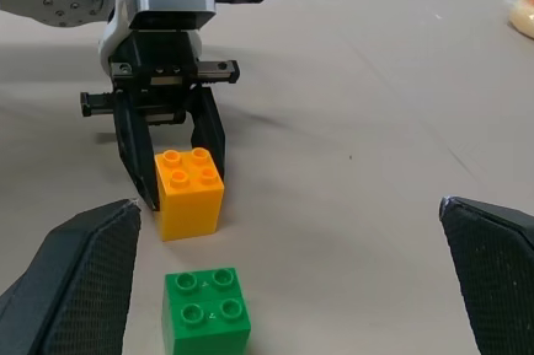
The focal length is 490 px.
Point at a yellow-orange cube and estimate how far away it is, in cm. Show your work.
Pixel: (190, 179)
Opposite edges: (188, 153), (193, 236)
Size in pixels = √((193 - 188)² + (236 - 153)²) = 83 px
True size ≈ 4.5 cm
Depth = focal length × true size / size in pixels = 490 × 4.5 / 83 = 26.6 cm
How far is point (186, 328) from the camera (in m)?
0.182
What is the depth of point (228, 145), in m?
0.334
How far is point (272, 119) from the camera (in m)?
0.366
